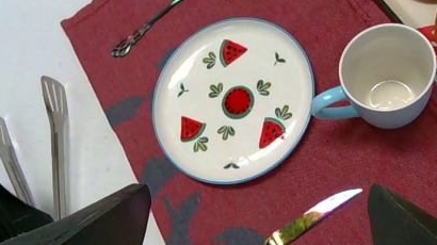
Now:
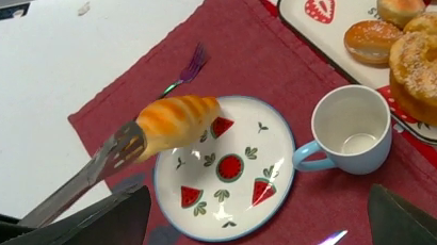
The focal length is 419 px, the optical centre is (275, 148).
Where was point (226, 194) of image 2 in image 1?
[231, 131]
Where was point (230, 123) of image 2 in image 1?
[243, 49]
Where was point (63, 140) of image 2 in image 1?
[55, 48]
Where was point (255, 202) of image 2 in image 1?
[262, 145]
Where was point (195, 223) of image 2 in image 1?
[194, 159]
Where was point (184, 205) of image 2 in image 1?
[184, 138]
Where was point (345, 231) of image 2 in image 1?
[360, 190]
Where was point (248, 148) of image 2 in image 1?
[261, 82]
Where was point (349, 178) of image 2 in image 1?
[372, 131]
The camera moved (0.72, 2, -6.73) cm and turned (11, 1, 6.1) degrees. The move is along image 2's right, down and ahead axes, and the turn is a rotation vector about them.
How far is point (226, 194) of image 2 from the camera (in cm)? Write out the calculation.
Match in image 1: (231, 131)
Lens distortion: small
With the camera's turn undone = (231, 131) rotated by (-11, -1, -6.1) degrees = (226, 217)
Shift in y = 217 - 194 = 23 px
Pixels from centre = 217 - 148 = 69 px
Depth = (focal length * move down - pixels from centre * move ahead) / shift = (419 * 2 - 69 * (-6.73)) / 23 = (838 - (-464.37)) / 23 = 1302.37 / 23 = 56.6 cm
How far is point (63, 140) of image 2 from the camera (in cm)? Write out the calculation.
Match in image 1: (55, 48)
Lens distortion: small
With the camera's turn undone = (55, 48) rotated by (-11, -1, -6.1) degrees = (45, 153)
Shift in x = 45 - 63 = -18 px
Pixels from centre = 45 - 275 = -230 px
Depth = (focal length * move right - pixels from centre * move ahead) / shift = (419 * 0.72 - (-230) * (-6.73)) / (-18) = (301.68 - 1547.9) / (-18) = -1246.22 / (-18) = 69.2 cm
